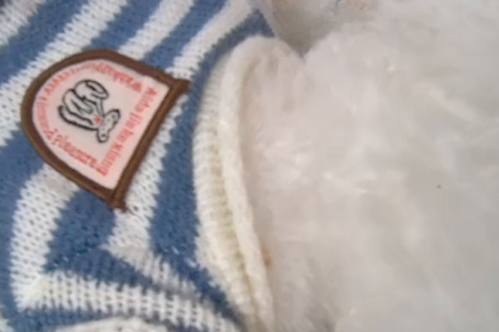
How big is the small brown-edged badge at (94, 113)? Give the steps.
Actual size ≈ 3.3 cm
Edges: (62, 173), (125, 56)
Size in pixels = √((125 - 62)² + (173 - 56)²) = 133 px
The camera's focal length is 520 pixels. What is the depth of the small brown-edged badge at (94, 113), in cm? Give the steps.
Distance = focal length · actual size / size in pixels = 520 · 3.3 / 133 = 12.9 cm
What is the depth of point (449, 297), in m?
0.108
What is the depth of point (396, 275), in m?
0.111
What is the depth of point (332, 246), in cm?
11.6
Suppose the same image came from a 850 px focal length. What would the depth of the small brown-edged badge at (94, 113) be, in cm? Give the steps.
Distance = focal length · actual size / size in pixels = 850 · 3.3 / 133 = 21.1 cm
